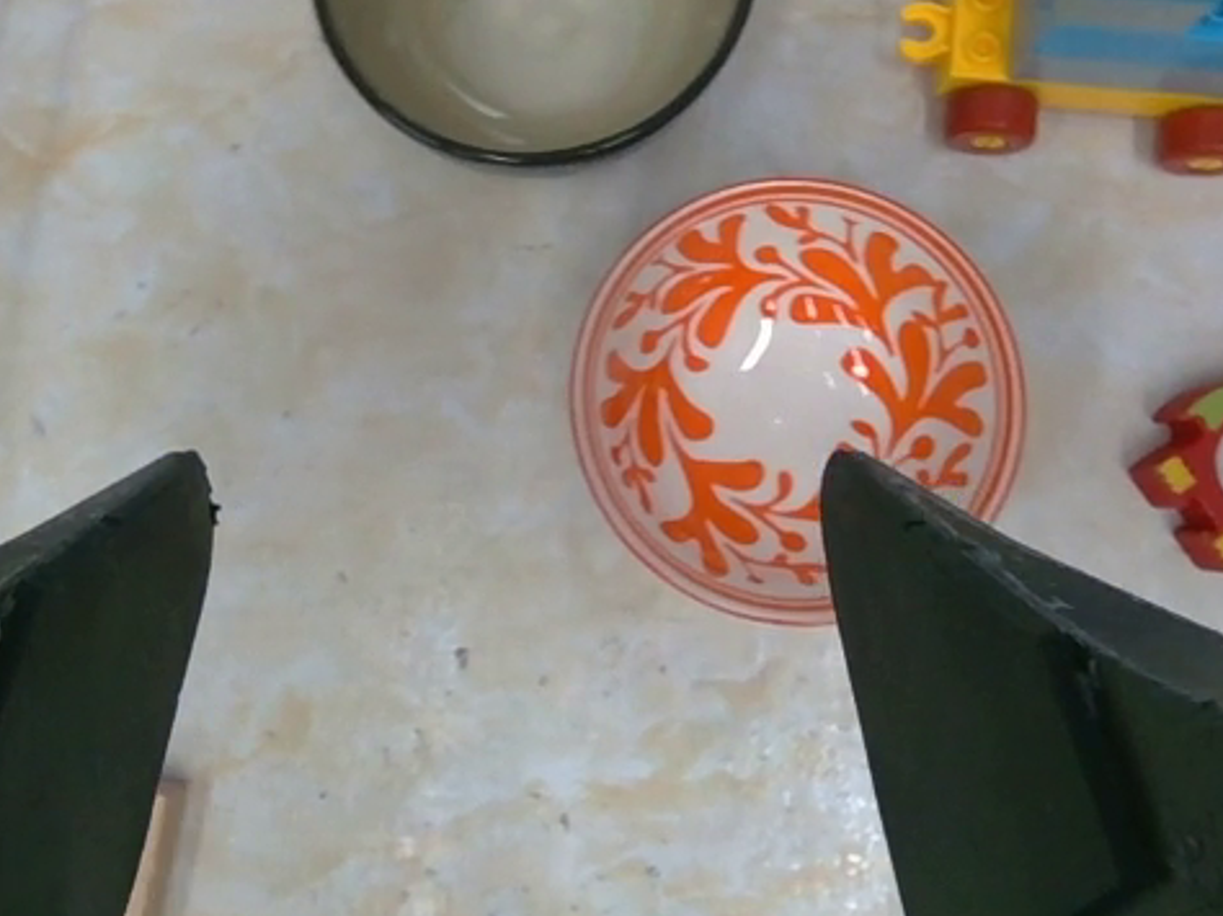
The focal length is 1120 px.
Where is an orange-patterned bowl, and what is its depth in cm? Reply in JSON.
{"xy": [798, 334], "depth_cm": 33.1}
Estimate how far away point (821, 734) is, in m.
0.328
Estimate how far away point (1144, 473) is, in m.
0.323
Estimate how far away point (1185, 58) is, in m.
0.296
